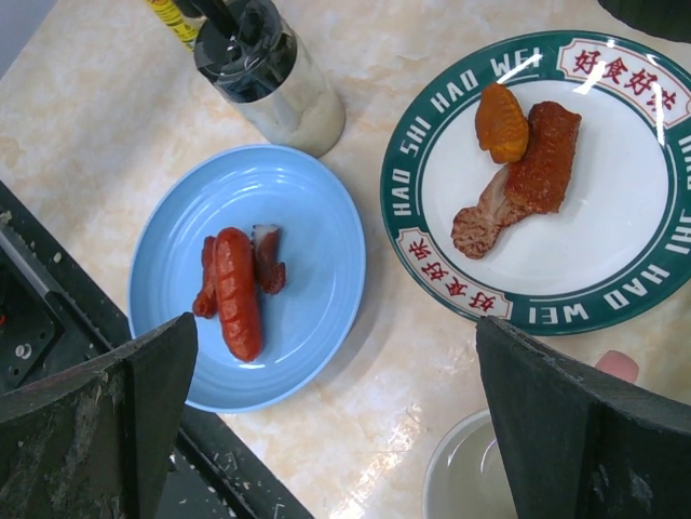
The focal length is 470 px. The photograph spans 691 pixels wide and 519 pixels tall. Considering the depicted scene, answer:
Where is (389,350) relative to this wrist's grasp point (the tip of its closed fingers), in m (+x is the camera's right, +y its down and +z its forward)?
(0.032, 0.040, 0.164)

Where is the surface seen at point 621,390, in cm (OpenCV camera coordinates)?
(5.2, 2.5, 8.6)

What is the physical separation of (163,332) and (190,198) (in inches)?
11.08

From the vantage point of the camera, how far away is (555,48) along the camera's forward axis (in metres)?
0.306

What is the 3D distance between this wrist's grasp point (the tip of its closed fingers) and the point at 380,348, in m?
0.173

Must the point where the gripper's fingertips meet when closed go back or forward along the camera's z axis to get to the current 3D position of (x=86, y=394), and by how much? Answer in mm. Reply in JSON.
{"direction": "back", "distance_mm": 63}

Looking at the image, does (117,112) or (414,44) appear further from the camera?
(117,112)

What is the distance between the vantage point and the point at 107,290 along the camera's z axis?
0.416 meters

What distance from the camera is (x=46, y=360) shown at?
41.4cm

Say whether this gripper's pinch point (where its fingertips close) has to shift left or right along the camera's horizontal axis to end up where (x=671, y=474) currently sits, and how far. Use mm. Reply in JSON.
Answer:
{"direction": "right", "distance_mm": 47}

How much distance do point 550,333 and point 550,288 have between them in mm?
33

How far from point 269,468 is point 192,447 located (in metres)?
0.076

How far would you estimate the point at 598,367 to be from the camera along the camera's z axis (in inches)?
8.13

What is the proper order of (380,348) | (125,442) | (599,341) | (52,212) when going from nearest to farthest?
(125,442) → (599,341) → (380,348) → (52,212)

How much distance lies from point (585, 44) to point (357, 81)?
0.165m

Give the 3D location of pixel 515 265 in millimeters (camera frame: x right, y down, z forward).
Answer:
(107, 4, 292)

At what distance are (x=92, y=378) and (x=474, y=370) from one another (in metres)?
0.244

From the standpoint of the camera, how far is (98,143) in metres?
0.469

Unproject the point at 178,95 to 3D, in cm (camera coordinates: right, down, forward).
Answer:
(-15.9, -15.6, 44.5)

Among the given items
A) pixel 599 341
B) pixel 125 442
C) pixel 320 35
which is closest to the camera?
pixel 125 442

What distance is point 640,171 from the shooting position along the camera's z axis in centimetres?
27.9

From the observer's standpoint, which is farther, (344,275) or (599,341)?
(344,275)

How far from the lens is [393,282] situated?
324 mm

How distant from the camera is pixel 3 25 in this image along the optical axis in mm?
598

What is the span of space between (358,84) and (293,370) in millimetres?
228

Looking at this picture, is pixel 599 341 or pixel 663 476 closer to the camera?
pixel 663 476

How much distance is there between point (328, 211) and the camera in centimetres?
34.2
